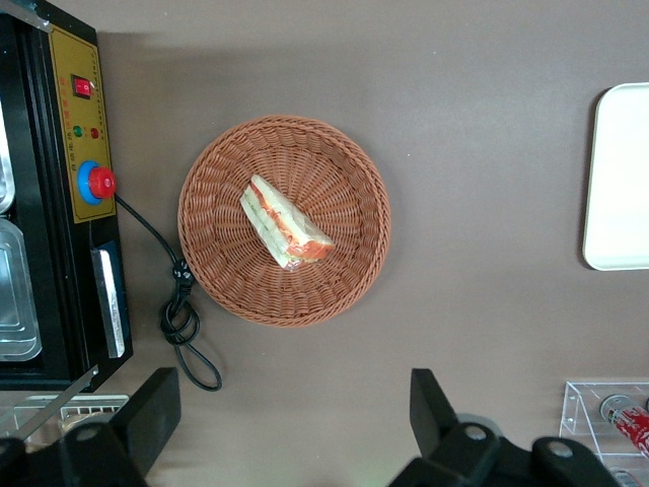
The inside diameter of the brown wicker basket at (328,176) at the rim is 27.1 cm.
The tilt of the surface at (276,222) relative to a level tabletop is 44°.
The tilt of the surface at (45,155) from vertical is 65°.
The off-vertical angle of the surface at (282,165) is 87°.
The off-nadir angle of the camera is 11°.
